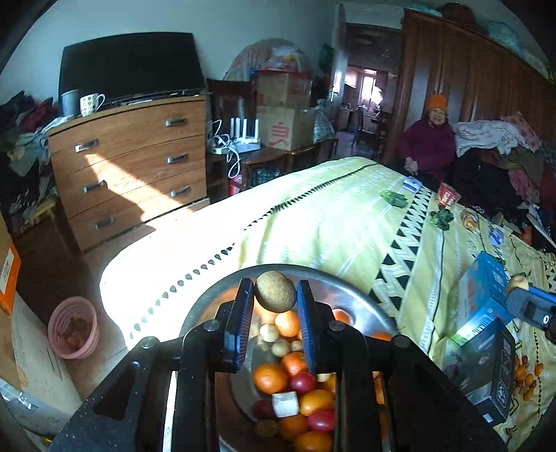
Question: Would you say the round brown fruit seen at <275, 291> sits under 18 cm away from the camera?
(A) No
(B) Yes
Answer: (B)

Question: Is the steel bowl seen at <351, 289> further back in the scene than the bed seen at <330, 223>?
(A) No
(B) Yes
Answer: (A)

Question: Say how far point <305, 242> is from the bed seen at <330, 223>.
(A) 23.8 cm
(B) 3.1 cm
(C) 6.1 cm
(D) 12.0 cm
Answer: (D)

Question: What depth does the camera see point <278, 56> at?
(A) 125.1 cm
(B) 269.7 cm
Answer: (A)

